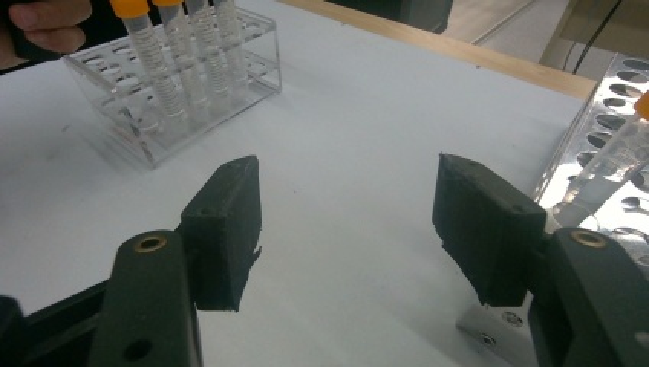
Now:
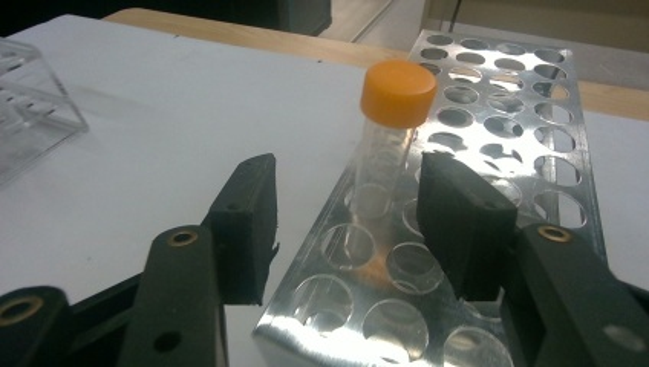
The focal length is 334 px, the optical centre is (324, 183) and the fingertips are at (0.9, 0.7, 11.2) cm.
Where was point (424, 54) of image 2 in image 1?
[620, 76]
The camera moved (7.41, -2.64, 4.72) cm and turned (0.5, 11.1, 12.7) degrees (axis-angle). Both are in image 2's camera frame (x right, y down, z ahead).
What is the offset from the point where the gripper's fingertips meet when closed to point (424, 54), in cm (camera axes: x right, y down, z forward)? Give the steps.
In image 1: (620, 76)
Lens distortion: small
Without the rotation = (620, 76) rotated by (-0.5, -11.1, -12.7) degrees = (495, 45)
Shift in x = 495 - 424 = 71 px
Pixels from centre = 495 - 324 = 171 px
Depth = (focal length * move right - pixels from centre * move ahead) / shift = (334 * 7.41 - 171 * 4.72) / 71 = (2474.94 - 807.12) / 71 = 1667.82 / 71 = 23.5 cm
Right of the camera = (x - centre x) * depth / focal length = (424 - 324) * 23.5 / 334 = 7.0 cm
Down from the camera = (y - centre y) * depth / focal length = (54 - 183) * 23.5 / 334 = -9.1 cm
From the fingertips = (right, down, depth) - fingertips = (7.0, -9.1, 23.5) - (0.9, 0.7, 11.2) = (6.1, -9.8, 12.3) cm
Is that point where the fingertips would close? no
